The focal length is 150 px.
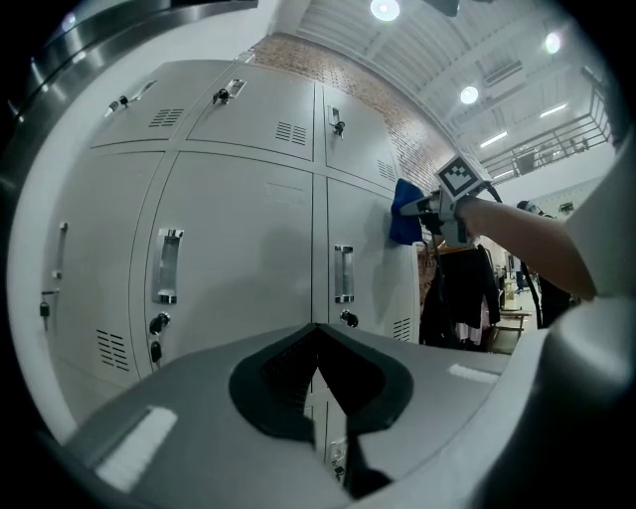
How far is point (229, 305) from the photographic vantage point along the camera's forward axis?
0.627 feet

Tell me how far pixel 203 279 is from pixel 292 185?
21.6cm

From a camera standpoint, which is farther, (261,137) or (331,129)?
(331,129)

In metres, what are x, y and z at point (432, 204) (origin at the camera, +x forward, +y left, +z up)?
(0.239, -0.218, 0.093)

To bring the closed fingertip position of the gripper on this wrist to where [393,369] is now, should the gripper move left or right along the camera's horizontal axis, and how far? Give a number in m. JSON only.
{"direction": "right", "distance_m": 0.024}

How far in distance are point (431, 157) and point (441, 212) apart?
317.0 cm

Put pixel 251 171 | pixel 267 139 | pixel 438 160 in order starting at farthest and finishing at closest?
pixel 438 160 → pixel 267 139 → pixel 251 171

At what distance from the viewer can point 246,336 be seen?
0.19 meters

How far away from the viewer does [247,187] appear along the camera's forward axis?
0.23 metres

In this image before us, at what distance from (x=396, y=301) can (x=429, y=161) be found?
2968 millimetres

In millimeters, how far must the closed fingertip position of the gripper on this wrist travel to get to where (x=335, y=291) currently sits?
156

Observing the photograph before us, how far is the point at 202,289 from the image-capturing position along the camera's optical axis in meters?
0.18

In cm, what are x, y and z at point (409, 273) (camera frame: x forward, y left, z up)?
(36.0, -24.2, -5.6)

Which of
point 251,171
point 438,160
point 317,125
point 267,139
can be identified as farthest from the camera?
point 438,160

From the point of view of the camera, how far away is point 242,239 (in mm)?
214

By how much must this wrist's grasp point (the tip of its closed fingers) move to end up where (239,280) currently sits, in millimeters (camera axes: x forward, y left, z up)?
(93, 123, 12)

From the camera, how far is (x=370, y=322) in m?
0.28

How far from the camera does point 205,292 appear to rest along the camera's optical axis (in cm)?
18.0

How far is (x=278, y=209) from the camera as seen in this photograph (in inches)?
9.60

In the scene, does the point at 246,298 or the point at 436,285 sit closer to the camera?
the point at 246,298

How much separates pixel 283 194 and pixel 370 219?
7.75 inches

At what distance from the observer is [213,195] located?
7.94 inches

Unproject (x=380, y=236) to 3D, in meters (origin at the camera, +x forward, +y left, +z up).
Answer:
(0.332, -0.143, 0.039)

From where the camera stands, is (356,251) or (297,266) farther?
(356,251)

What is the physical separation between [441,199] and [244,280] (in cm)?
35.2

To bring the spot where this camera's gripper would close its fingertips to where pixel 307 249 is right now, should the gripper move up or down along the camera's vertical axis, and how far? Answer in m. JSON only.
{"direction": "up", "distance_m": 0.060}

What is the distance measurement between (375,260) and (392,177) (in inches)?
11.18
